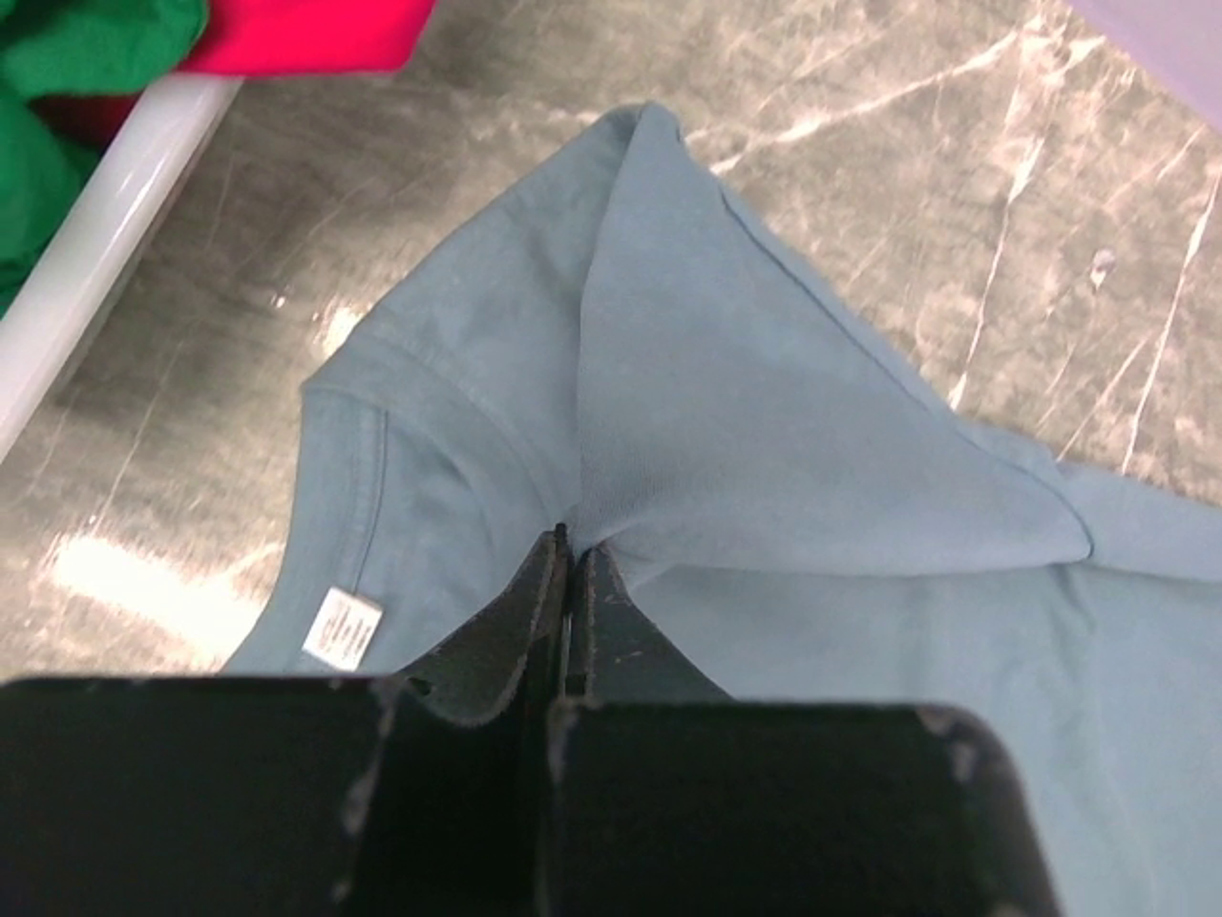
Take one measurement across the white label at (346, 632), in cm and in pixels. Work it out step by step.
Actual span ~ 2.1 cm
Edges: (315, 618), (369, 643)
Span in pixels = sqrt((369 - 315)**2 + (643 - 618)**2) = 60 px
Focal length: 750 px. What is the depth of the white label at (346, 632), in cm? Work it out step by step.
Distance = focal length * actual span / span in pixels = 750 * 2.1 / 60 = 26.2 cm
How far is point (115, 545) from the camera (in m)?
0.25
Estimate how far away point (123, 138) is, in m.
0.15
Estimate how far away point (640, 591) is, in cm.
30.0
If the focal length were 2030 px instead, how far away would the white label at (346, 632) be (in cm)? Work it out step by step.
Distance = focal length * actual span / span in pixels = 2030 * 2.1 / 60 = 71.0 cm
